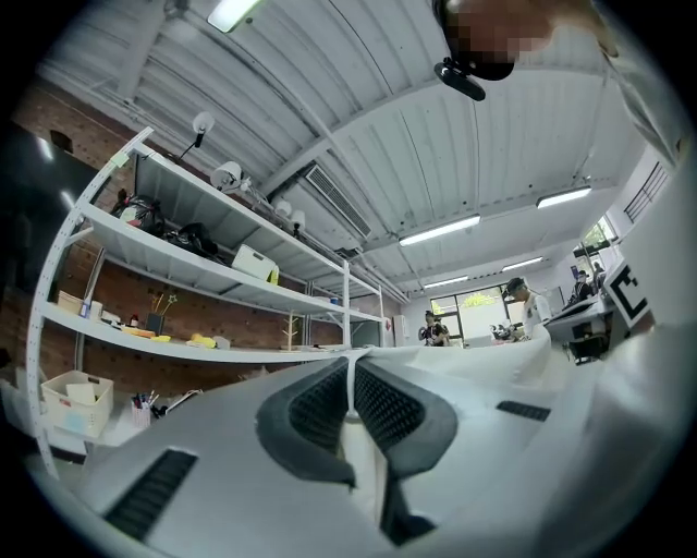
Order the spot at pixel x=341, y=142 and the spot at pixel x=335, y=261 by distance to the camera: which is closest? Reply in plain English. Of the spot at pixel x=335, y=261 and the spot at pixel x=341, y=142, the one nearer the lens is the spot at pixel x=341, y=142.
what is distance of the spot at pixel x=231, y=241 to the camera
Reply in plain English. The distance between the lens and the spot at pixel x=231, y=241 is 1.19 m.
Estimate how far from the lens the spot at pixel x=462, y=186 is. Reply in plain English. The estimated depth of the spot at pixel x=462, y=186 from the camera is 1.78 m.
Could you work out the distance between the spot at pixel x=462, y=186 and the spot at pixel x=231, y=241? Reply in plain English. The straight-line distance between the spot at pixel x=462, y=186 and the spot at pixel x=231, y=241 is 2.72 m.
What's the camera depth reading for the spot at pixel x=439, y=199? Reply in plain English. The picture puts the spot at pixel x=439, y=199 at a depth of 2.03 m.
